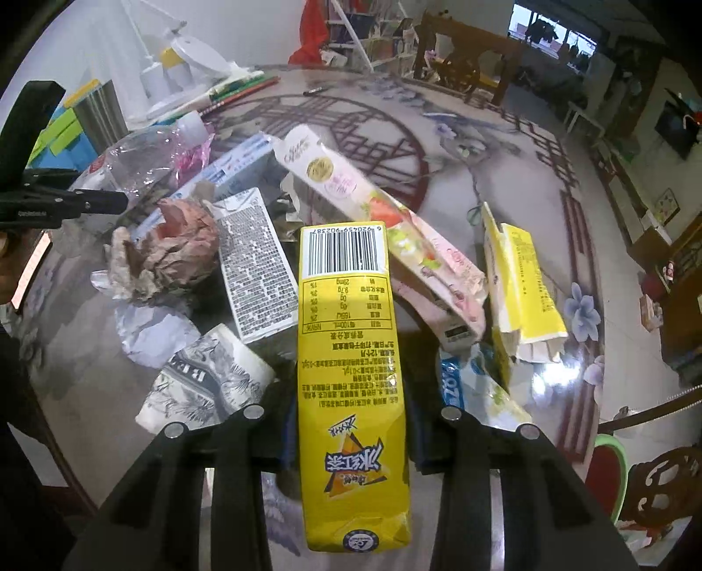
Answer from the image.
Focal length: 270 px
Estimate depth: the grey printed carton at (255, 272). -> About 0.14 meters
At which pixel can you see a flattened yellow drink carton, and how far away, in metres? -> (347, 352), 0.09 meters
